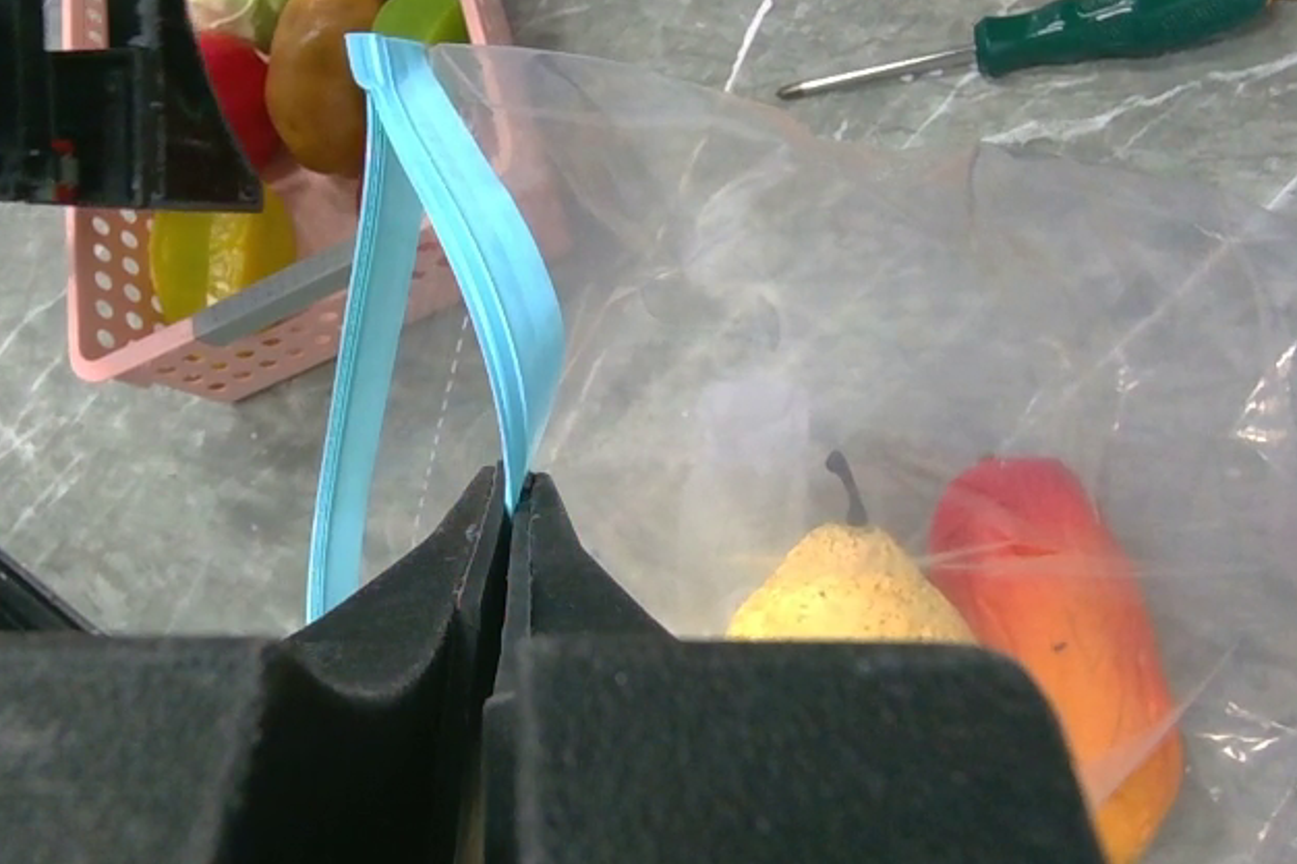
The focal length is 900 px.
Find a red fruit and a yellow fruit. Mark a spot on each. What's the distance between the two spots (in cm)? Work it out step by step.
Red fruit: at (237, 67), depth ≈ 43.4 cm
Yellow fruit: at (218, 253), depth ≈ 40.8 cm
Gap in the image plane ≈ 9.4 cm
Depth gap = 43.4 - 40.8 = 2.6 cm
Total distance = sqrt(gap in the image plane^2 + depth gap^2) = sqrt(9.4^2 + 2.6^2) = 9.8 cm
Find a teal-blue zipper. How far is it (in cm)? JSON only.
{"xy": [431, 173], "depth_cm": 13.6}
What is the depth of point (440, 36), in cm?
37.2
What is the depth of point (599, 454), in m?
0.351
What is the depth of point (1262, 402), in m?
0.272
